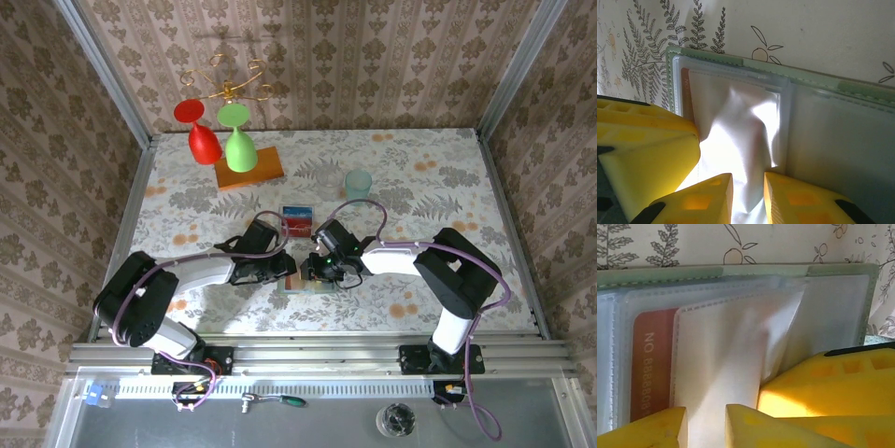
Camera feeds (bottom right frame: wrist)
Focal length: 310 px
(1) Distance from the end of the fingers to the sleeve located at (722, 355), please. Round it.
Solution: The sleeve located at (722, 355) is 2 centimeters away.
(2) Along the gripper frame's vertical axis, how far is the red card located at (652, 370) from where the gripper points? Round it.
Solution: Target offset 2 centimeters up.
